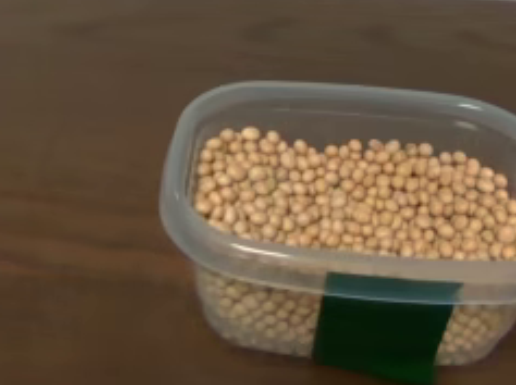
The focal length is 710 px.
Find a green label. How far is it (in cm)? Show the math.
Pixel: (377, 336)
Edge pixels: (320, 309), (441, 336)
Apparent size = sqrt((441 - 320)**2 + (336 - 309)**2) = 124 px
Real size ~ 4.7 cm
Distance = focal length * real size / apparent size = 710 * 4.7 / 124 = 26.9 cm
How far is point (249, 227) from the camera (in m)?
0.280
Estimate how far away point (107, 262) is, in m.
0.332
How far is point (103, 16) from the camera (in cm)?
55.9
